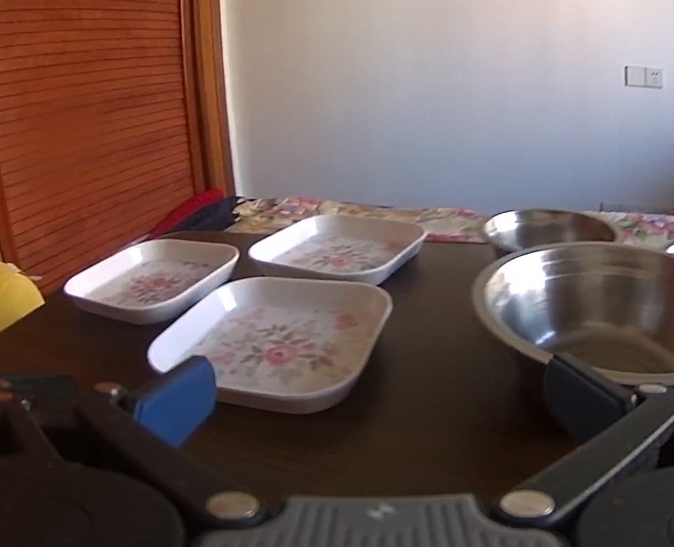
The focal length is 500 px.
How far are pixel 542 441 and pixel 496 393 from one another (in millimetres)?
49

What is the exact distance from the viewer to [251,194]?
2.594 meters

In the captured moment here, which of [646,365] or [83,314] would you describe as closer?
[646,365]

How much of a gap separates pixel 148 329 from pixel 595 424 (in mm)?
369

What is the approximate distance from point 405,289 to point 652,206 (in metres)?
1.974

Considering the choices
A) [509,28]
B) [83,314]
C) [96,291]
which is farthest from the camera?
[509,28]

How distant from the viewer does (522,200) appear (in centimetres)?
209.3

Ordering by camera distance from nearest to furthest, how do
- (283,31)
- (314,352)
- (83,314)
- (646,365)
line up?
(646,365), (314,352), (83,314), (283,31)

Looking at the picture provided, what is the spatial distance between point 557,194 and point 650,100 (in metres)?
0.600

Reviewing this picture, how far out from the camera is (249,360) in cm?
34.0

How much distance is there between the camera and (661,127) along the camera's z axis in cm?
173.6

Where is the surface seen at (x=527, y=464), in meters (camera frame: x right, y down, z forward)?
(0.093, 0.097, 0.226)

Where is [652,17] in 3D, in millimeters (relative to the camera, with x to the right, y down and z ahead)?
(1295, -1059, 1575)

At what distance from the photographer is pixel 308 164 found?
7.905ft

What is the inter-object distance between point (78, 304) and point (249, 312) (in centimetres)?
17.4

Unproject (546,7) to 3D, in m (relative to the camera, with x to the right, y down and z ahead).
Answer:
(0.857, -1.105, 1.742)

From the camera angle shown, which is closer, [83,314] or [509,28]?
[83,314]

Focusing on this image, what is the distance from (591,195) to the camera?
6.451ft

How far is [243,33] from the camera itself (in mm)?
2273

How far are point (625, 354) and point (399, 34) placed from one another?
2052 mm

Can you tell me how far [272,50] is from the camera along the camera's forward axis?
7.400 feet

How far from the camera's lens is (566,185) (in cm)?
199.2

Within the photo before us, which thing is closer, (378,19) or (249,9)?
(378,19)
